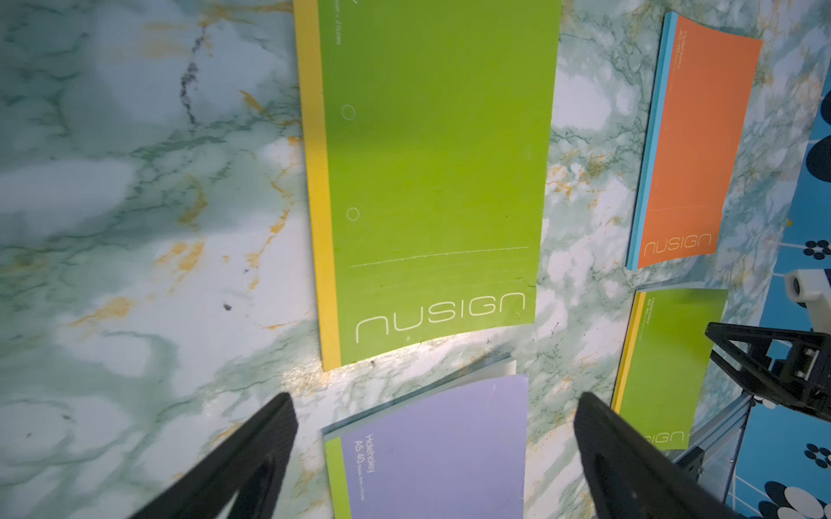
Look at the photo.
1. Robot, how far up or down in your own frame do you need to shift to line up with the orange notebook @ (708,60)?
up 11.0cm
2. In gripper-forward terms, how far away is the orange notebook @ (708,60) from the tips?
roughly 25.6cm
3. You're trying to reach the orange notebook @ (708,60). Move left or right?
right
